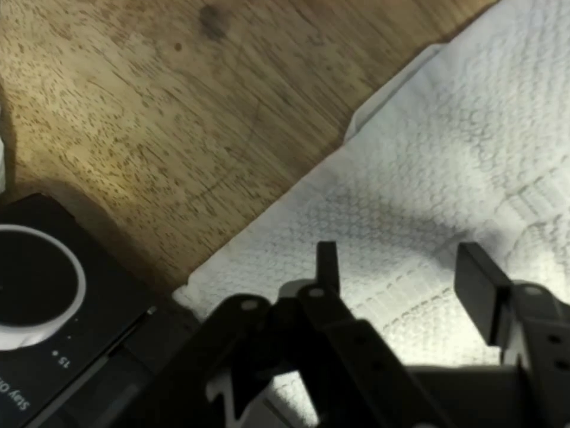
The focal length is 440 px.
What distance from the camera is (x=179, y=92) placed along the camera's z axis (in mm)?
193

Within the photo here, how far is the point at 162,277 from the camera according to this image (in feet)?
0.745

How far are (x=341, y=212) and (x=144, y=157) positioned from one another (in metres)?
0.095

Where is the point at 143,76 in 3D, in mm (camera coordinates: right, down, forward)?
(-61, -60, 195)

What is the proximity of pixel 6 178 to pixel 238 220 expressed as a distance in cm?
12.4

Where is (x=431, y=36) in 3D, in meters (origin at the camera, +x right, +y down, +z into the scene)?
(0.054, -0.066, 0.159)

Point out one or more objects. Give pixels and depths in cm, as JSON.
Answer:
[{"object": "towel", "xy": [459, 172], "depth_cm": 17.0}]

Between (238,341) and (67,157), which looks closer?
(238,341)

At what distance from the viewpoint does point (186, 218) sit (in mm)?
212

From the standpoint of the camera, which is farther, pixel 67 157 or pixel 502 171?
pixel 67 157

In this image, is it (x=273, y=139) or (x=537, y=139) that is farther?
(x=273, y=139)

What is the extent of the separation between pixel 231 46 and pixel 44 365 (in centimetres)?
13.7

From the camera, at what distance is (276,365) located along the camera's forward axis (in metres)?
0.117

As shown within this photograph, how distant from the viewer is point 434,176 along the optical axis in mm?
173

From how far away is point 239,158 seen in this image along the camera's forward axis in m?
0.195

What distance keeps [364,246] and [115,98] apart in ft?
0.425

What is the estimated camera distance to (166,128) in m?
0.200

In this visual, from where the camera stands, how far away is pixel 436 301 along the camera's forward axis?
19.0cm
